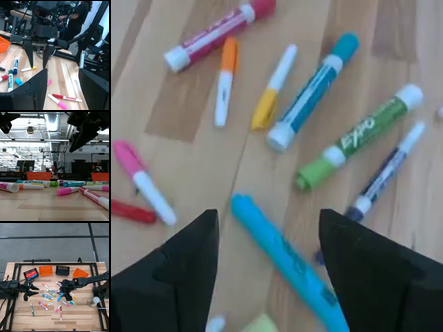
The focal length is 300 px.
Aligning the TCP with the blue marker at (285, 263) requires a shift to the right.
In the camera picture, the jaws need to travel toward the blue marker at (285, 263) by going down.
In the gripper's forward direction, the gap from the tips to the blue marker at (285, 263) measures 67 mm.
